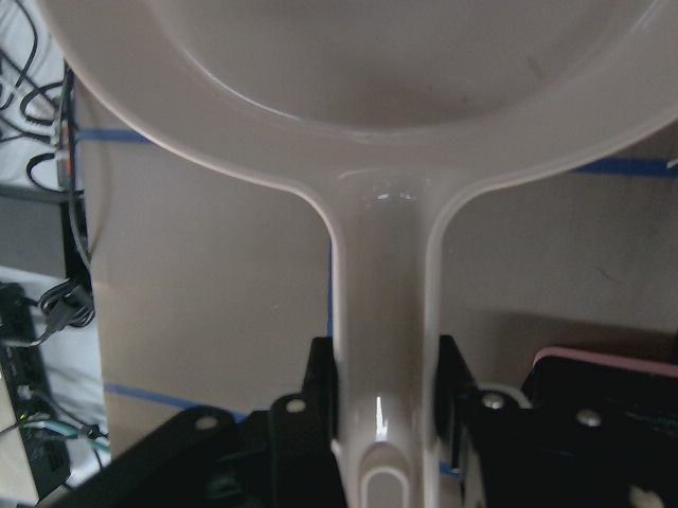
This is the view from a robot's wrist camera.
Which is the more faraway one, the spot at pixel (x=430, y=72) or the spot at pixel (x=334, y=210)?
A: the spot at pixel (x=430, y=72)
B: the spot at pixel (x=334, y=210)
A
